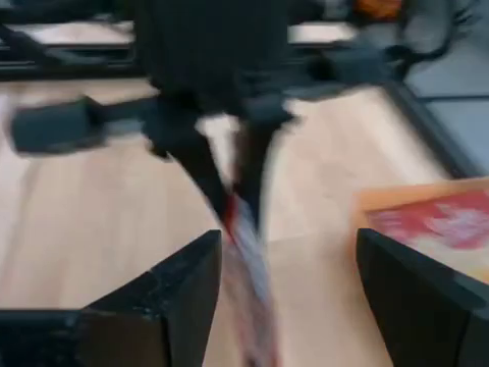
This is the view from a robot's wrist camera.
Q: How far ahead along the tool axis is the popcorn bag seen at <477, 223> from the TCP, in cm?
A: Roughly 17.1 cm ahead of the tips.
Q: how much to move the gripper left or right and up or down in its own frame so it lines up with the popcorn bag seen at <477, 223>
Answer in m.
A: The gripper should go 0.191 m right and 0.082 m down.
